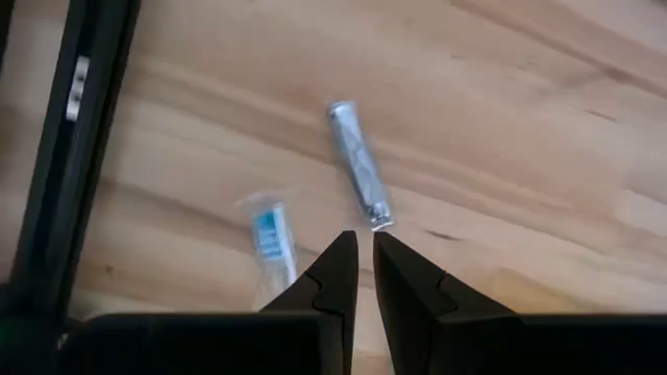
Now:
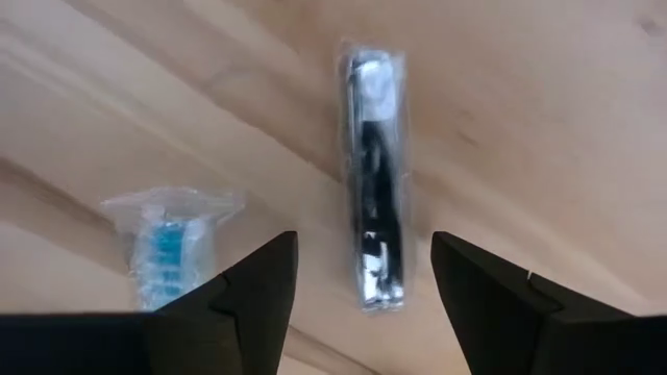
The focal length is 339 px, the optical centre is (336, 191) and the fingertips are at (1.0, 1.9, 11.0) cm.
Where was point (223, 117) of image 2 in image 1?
[269, 148]
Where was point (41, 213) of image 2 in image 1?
[192, 223]
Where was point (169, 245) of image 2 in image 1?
[269, 223]
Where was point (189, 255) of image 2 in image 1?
[279, 226]
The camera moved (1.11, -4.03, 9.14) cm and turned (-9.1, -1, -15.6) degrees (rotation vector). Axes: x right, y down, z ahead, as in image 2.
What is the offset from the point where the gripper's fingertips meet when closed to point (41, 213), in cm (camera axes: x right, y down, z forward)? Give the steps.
Match in image 1: (192, 223)
Lens distortion: small
With the camera's turn undone = (192, 223) rotated by (9.1, 1, 15.6) degrees = (202, 131)
Shift in x = 202 - 41 = 161 px
Pixels from centre = 202 - 336 = -134 px
Depth = (focal length * move right - pixels from centre * move ahead) / shift = (339 * 1.11 - (-134) * 9.14) / 161 = (376.29 - (-1224.76)) / 161 = 1601.05 / 161 = 9.9 cm
Right of the camera ≈ -8.8 cm
Down from the camera ≈ 0.7 cm
Offset = (right, down, depth) - fingertips = (-8.8, 0.7, 9.9) - (1.0, 1.9, 11.0) = (-9.8, -1.2, -1.1) cm
If I closed now, would that point be between the fingertips? no
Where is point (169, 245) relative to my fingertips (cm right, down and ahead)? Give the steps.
Match in image 1: (269, 223)
Lens distortion: small
With the camera's turn undone = (269, 223) rotated by (9.1, 1, 15.6) degrees = (276, 151)
Shift in x = 276 - 169 = 107 px
Pixels from centre = 276 - 336 = -60 px
Depth = (focal length * move right - pixels from centre * move ahead) / shift = (339 * 1.11 - (-60) * 9.14) / 107 = (376.29 - (-548.4)) / 107 = 924.69 / 107 = 8.6 cm
Right of the camera = (x - centre x) * depth / focal length = (169 - 336) * 8.6 / 339 = -4.2 cm
Down from the camera = (y - centre y) * depth / focal length = (245 - 191) * 8.6 / 339 = 1.4 cm
Offset = (right, down, depth) - fingertips = (-4.2, 1.4, 8.6) - (1.0, 1.9, 11.0) = (-5.2, -0.5, -2.4) cm
If I closed now, would that point be between the fingertips? no
